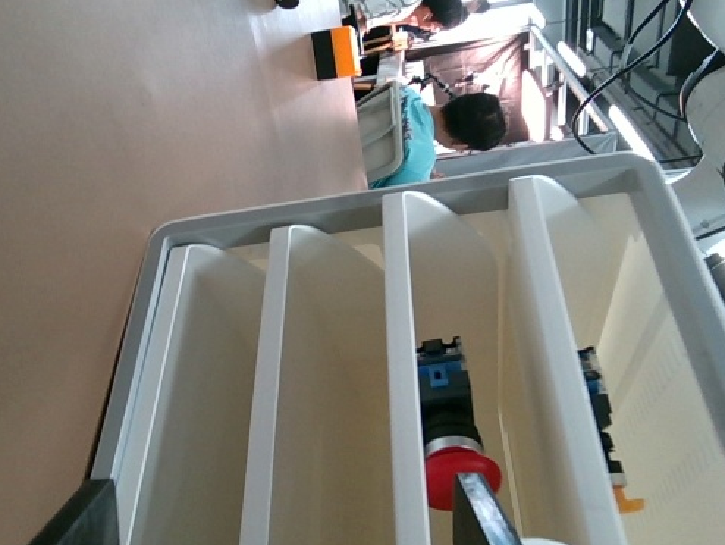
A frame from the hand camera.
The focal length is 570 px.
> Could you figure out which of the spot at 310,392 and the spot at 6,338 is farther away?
spot at 310,392
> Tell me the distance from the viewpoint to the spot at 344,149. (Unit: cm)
118.0
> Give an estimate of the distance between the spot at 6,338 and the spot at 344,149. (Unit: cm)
100.5
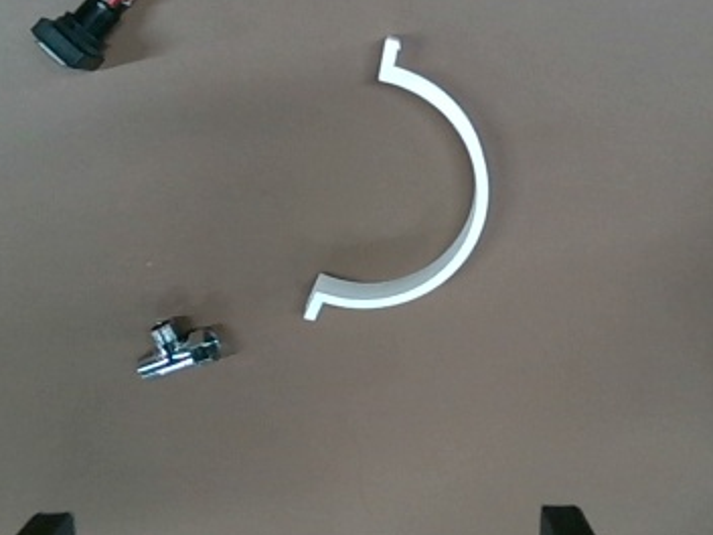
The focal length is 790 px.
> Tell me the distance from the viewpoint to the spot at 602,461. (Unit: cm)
58.2
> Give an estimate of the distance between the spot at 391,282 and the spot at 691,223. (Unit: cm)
20.1
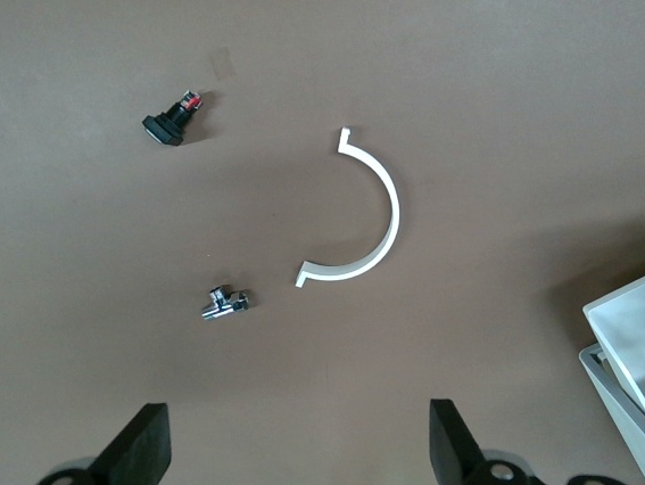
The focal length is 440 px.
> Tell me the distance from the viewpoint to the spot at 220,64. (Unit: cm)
47.5
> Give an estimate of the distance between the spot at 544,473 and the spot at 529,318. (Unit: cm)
25.6
